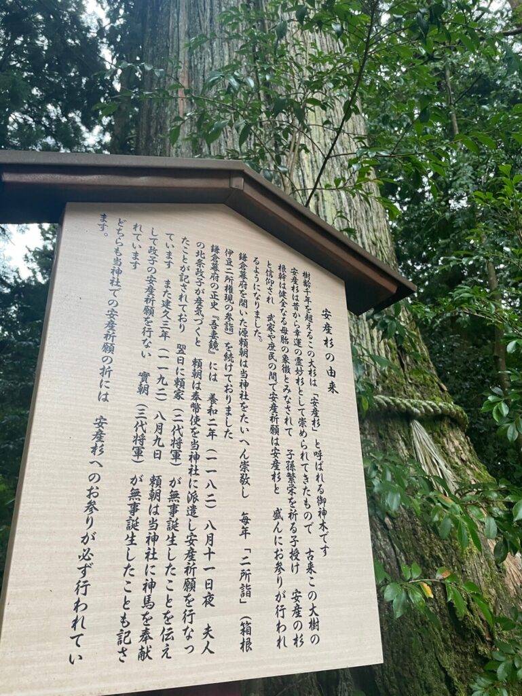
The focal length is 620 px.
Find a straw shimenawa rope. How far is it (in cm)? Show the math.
Location: (421, 408)
Endpoints: (373, 400), (467, 416)
Size in the image = √((467 - 373)² + (416 - 400)²) = 95 px
Real size ≈ 75.0 cm
Depth = focal length · real size / size in the image = 620 · 75.0 / 95 = 489.5 cm
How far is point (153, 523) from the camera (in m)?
2.90
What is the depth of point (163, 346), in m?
3.20
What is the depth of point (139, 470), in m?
2.95
